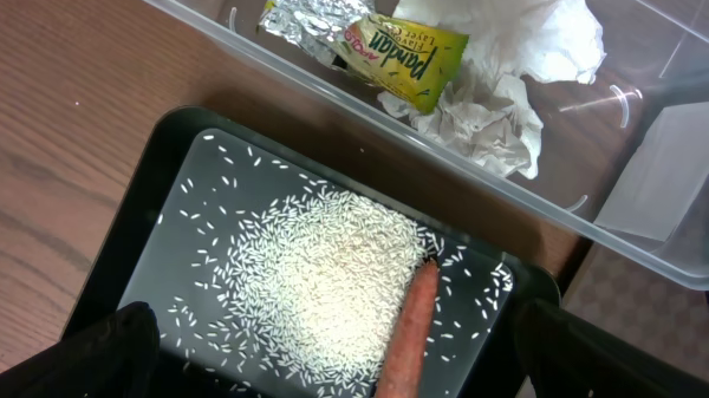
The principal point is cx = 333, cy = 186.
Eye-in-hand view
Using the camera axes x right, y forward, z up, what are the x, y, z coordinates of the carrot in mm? (46, 250, -117)
